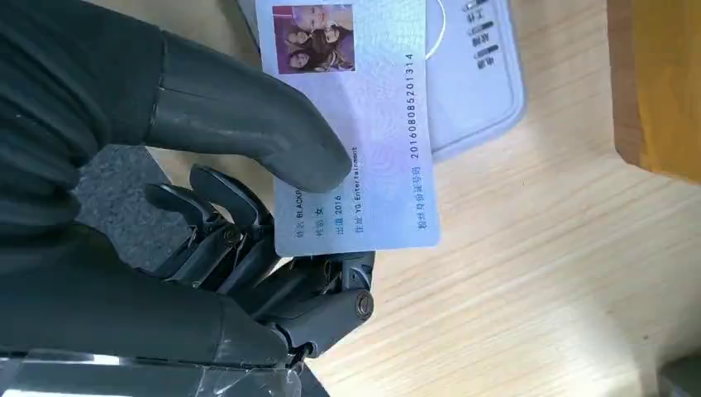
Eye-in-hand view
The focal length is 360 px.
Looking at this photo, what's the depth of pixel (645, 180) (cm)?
19.3
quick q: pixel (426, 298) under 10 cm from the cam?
no
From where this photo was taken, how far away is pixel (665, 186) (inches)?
7.8
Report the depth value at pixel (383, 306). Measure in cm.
21.2
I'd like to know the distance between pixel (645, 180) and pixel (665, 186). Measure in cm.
1.5
